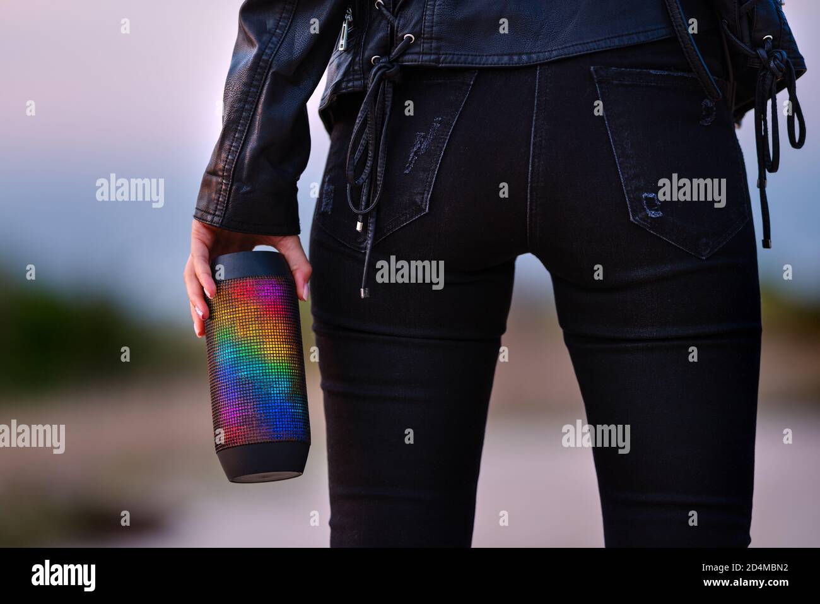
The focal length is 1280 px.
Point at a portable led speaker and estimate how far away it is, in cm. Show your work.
Pixel: (257, 369)
Endpoints: (249, 253), (264, 481)
Apparent span = √((264 − 249)² + (481 − 253)²) = 228 px
True span ≈ 18.4 cm
Distance from the camera = focal length × true span / apparent span = 1280 × 18.4 / 228 = 103.3 cm
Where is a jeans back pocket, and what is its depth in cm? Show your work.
Pixel: (674, 156)
Endpoints: (628, 69), (721, 245)
Apparent span = √((721 − 628)² + (245 − 69)²) = 199 px
True span ≈ 15.0 cm
Distance from the camera = focal length × true span / apparent span = 1280 × 15.0 / 199 = 96.5 cm
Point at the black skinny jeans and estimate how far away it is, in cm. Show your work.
Pixel: (597, 268)
Endpoints: (433, 543), (658, 43)
Apparent span = √((658 − 433)² + (543 − 43)²) = 548 px
True span ≈ 42.3 cm
Distance from the camera = focal length × true span / apparent span = 1280 × 42.3 / 548 = 98.8 cm
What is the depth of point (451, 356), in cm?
103.4
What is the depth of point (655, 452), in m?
0.992
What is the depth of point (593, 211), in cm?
97.1
